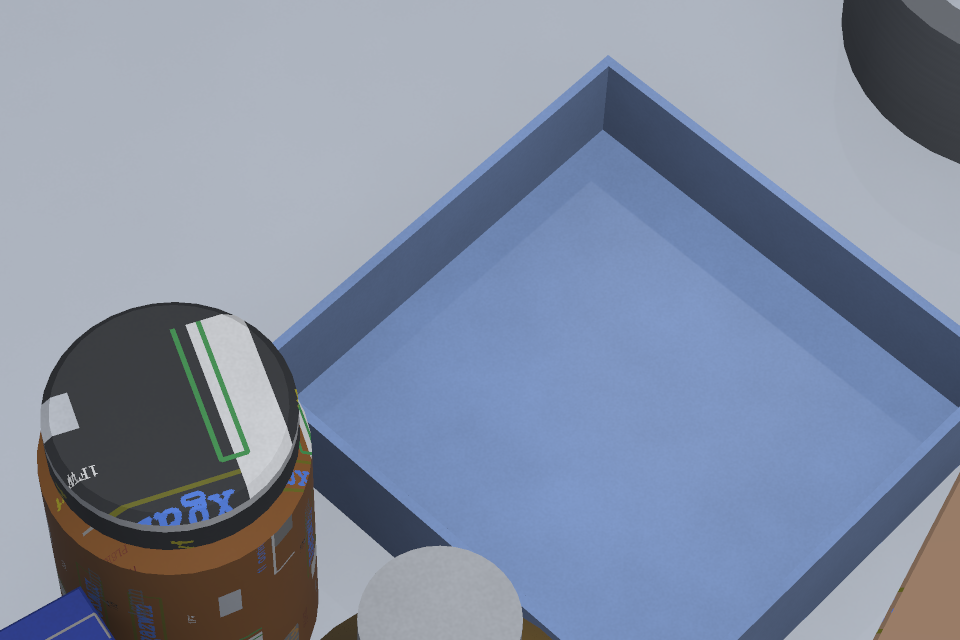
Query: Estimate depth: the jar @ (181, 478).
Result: 68.6 cm
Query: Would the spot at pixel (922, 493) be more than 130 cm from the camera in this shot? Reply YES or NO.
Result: NO
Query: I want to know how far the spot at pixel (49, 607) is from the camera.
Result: 71.7 cm
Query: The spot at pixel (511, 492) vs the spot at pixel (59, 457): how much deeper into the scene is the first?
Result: 10.6 cm
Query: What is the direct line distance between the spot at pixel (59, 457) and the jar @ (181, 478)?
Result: 2.7 cm
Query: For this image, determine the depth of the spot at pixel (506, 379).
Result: 81.2 cm
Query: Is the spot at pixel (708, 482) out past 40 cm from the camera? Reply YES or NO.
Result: YES
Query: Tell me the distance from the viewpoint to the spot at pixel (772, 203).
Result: 81.2 cm
